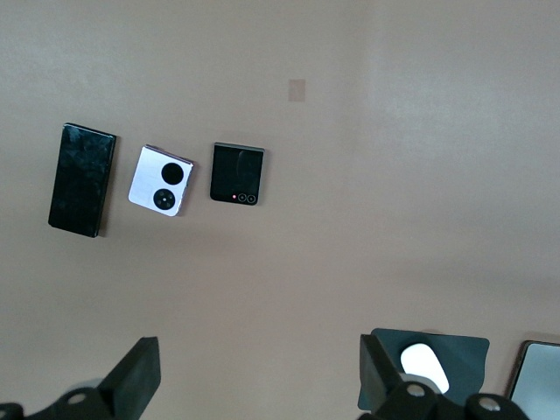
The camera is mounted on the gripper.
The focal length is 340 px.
Q: Alignment to the small black phone seen at (x=86, y=148), two components please: lateral and vertical.
A: 10.6 in left, 5.0 in up
Q: How far away along the pointing direction is the small black phone seen at (x=86, y=148) from the gripper fingertips?
A: 12.8 in
